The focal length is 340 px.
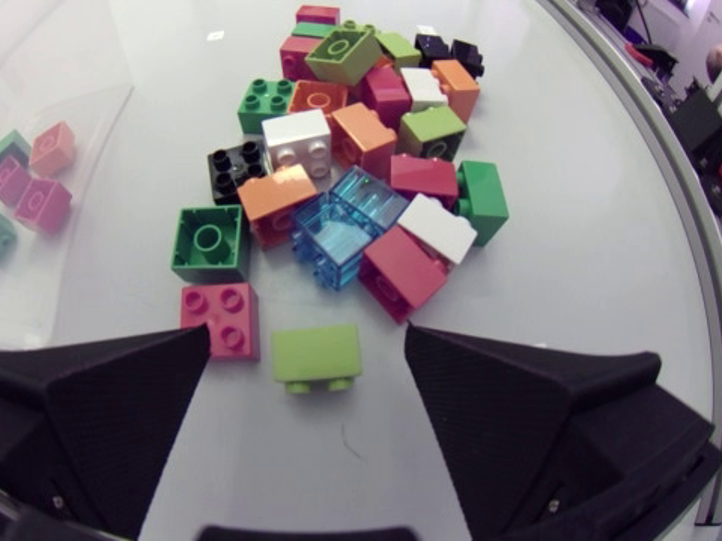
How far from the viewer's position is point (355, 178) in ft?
0.48

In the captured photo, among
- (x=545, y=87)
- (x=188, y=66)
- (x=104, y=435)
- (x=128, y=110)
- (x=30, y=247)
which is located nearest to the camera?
(x=104, y=435)

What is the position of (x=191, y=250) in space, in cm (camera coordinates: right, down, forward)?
(-8.1, -0.9, 15.0)

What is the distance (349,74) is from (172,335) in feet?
0.53

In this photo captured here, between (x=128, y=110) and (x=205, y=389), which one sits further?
(x=128, y=110)

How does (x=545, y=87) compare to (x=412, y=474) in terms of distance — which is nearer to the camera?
(x=412, y=474)

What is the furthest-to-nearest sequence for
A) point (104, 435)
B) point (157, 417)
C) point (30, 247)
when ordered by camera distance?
1. point (30, 247)
2. point (157, 417)
3. point (104, 435)

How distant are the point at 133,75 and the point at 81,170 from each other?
12.2 cm

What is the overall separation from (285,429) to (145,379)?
8.8cm

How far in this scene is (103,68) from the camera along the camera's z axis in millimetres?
154

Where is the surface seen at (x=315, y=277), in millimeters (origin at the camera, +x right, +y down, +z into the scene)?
(-21, 3, 156)

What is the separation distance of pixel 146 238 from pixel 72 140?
8.5 centimetres

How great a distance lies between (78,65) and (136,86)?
0.282 feet

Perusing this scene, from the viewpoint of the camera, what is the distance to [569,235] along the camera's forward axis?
0.608 ft

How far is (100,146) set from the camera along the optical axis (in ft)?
0.57

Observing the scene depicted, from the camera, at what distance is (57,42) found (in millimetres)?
99

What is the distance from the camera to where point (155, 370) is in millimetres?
67

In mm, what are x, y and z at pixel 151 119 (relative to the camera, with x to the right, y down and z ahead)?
(-148, -108, 193)

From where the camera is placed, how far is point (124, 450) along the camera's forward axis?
0.05m

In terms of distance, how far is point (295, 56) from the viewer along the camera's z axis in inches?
7.25

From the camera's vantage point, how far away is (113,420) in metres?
0.05

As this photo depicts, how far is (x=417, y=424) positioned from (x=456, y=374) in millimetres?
74

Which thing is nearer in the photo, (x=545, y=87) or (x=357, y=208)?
(x=357, y=208)
